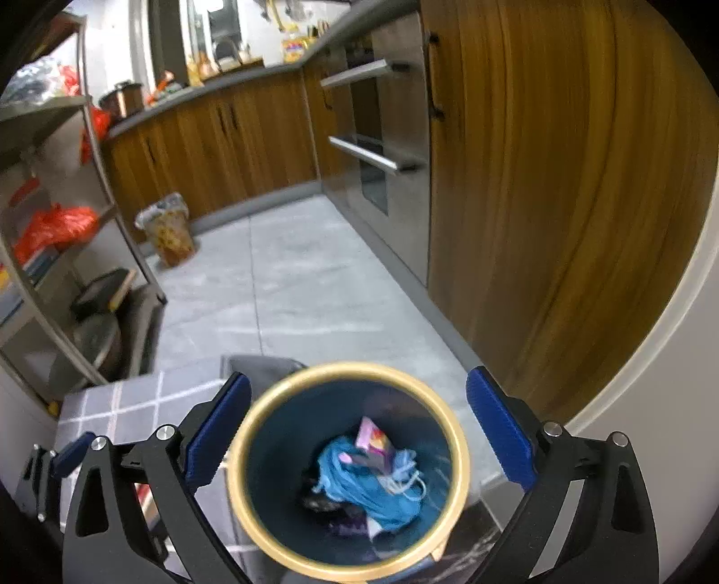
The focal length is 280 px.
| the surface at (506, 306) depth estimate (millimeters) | 387 |
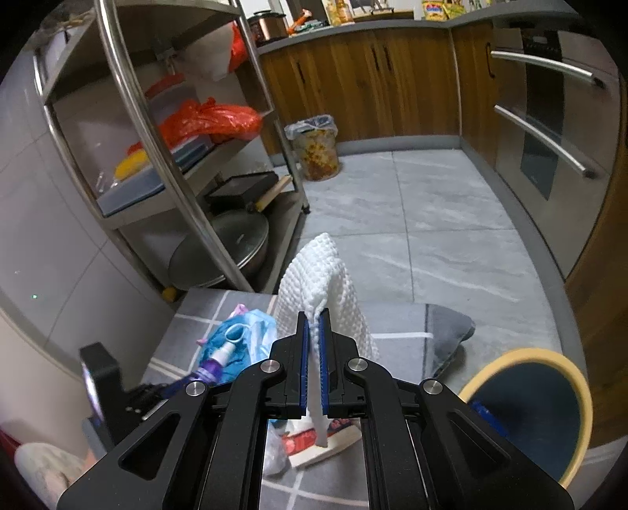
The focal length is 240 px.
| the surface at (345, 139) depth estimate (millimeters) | 1290 |
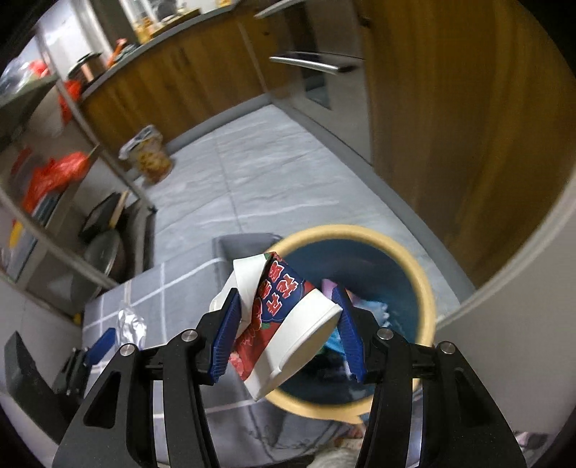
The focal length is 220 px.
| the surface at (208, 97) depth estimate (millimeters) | 1123 |
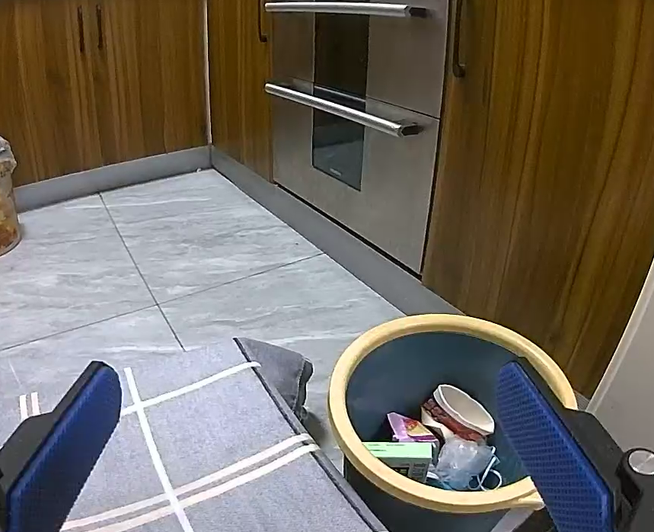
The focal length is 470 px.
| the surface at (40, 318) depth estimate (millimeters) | 906 |
